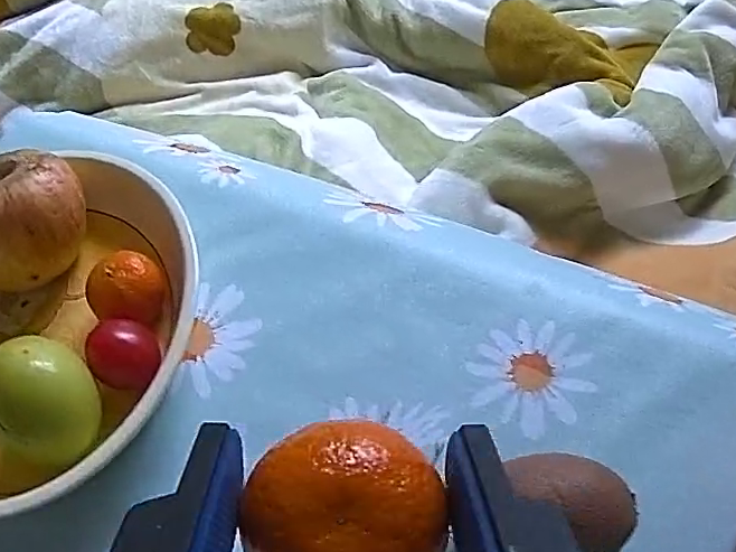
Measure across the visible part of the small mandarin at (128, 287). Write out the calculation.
Actual span ≈ 3.1 cm
Endpoints: (123, 319), (134, 251)
Span in the image = √((134 - 123)² + (319 - 251)²) = 69 px
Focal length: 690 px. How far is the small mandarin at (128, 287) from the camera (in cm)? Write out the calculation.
Depth = focal length × actual span / span in the image = 690 × 3.1 / 69 = 31.0 cm
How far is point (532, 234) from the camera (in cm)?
49.2
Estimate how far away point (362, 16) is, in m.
0.697
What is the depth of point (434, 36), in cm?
67.3
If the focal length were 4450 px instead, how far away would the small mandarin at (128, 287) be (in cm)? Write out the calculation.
Depth = focal length × actual span / span in the image = 4450 × 3.1 / 69 = 199.9 cm
